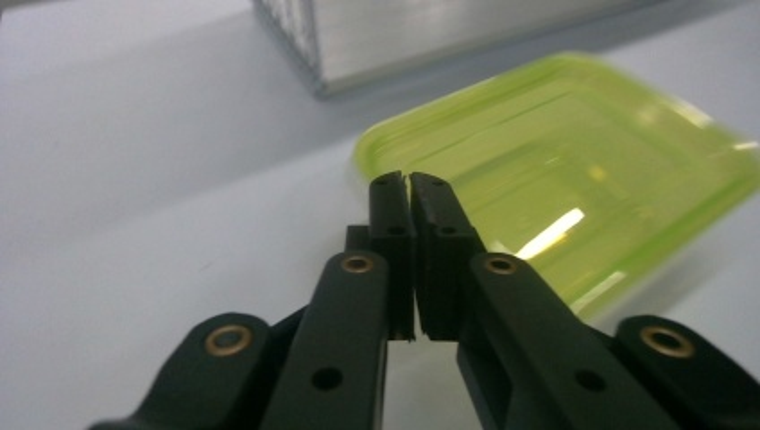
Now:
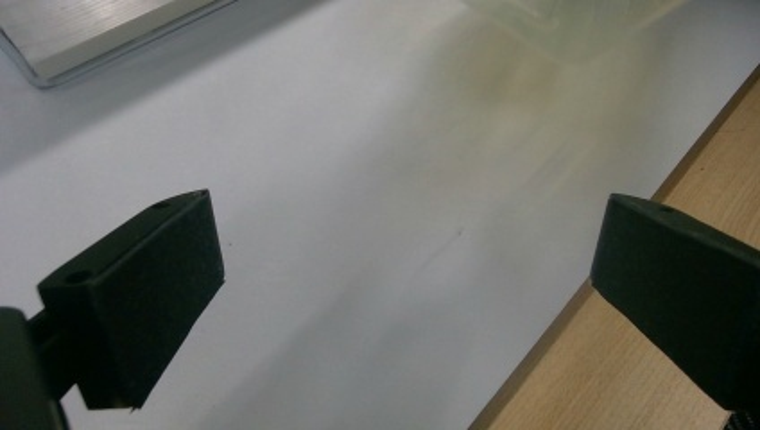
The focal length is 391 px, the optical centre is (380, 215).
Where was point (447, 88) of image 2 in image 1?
[647, 171]
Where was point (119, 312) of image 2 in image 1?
on the gripper
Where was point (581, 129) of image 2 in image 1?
out of view
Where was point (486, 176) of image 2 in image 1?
[684, 253]
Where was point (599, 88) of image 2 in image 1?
out of view
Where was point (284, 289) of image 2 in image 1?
hidden
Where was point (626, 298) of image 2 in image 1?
on the gripper
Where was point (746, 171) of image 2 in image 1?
out of view
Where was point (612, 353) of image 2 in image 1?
out of view
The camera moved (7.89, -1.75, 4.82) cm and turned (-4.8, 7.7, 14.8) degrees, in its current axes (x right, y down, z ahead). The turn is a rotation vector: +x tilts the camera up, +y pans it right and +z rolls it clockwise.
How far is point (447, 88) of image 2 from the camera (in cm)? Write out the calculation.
Match in image 1: (647, 171)
Lens distortion: small
Without the rotation = (647, 171) rotated by (4.8, -7.7, -14.8) degrees = (558, 85)
Parallax in x = 558 - 447 = 111 px
Pixels from centre = 558 - 380 = 178 px
Depth = (focal length * move right - pixels from centre * move ahead) / parallax = (391 * 7.89 - 178 * 4.82) / 111 = (3084.99 - 857.96) / 111 = 2227.03 / 111 = 20.1 cm
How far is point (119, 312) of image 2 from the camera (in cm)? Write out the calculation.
Match in image 1: it moves with the camera, so can't triangulate
Estimated depth ~ 6.2 cm
